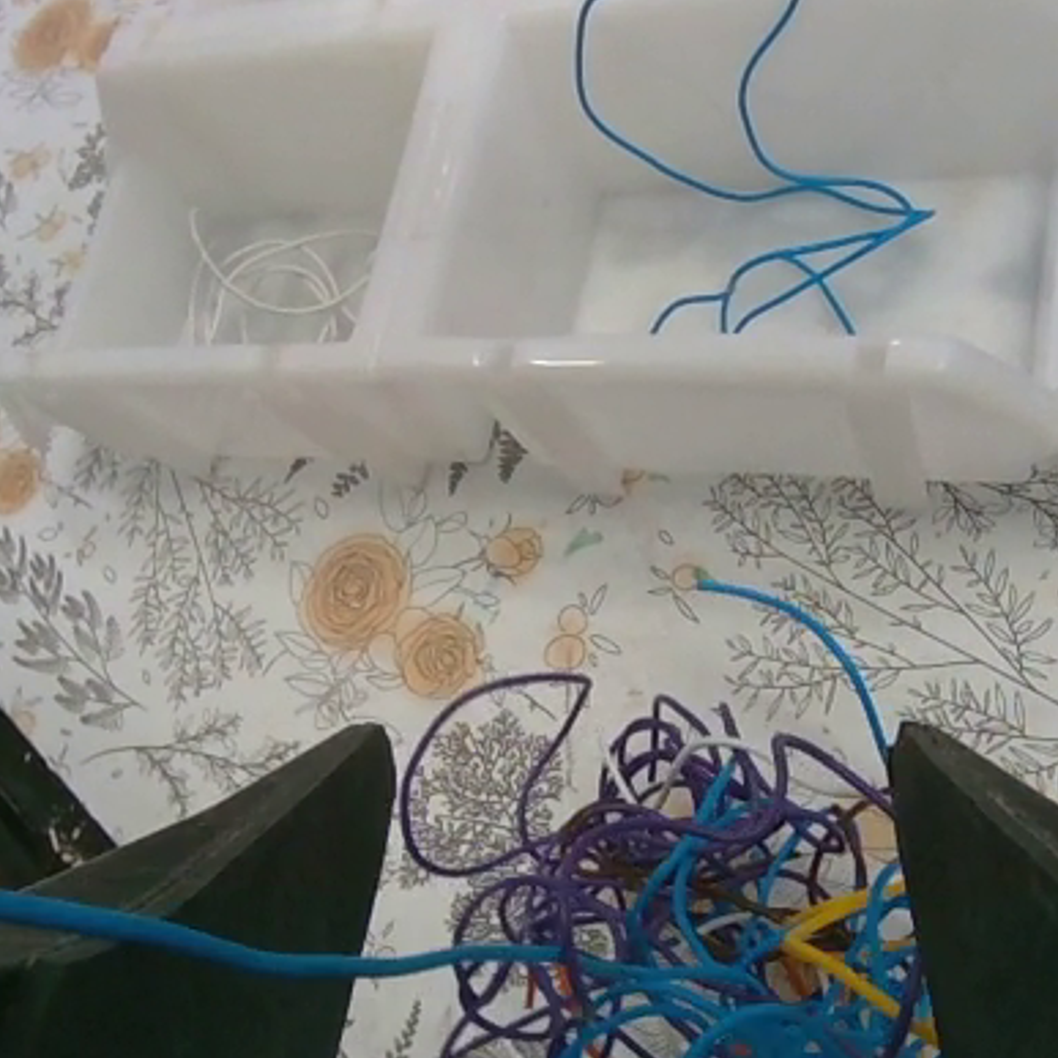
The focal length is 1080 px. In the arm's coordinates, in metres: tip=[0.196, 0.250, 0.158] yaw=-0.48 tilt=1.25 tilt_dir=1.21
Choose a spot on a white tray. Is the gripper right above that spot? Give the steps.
White tray: at (370, 88)
Going straight down, the gripper lands at: (822, 871)
Offset right in the image ≈ -0.114 m
Offset up in the image ≈ 0.230 m
Image right, in the arm's axes = (cos(yaw), sin(yaw)) = (cos(-0.48), sin(-0.48)) = (0.887, -0.462)
Image up, in the arm's axes = (-sin(yaw), cos(yaw)) = (0.462, 0.887)
Move = offset right × image right + offset up × image up = -0.114 × (0.887, -0.462) + 0.230 × (0.462, 0.887) = (0.005, 0.257) m
Target = tip + move = (0.196, 0.250) + (0.005, 0.257) = (0.201, 0.507) m
Distance to move = √(0.005² + 0.257²) = 0.257 m
Lined up (within 0.02 m)? 0.257 ≥ 0.02, so no
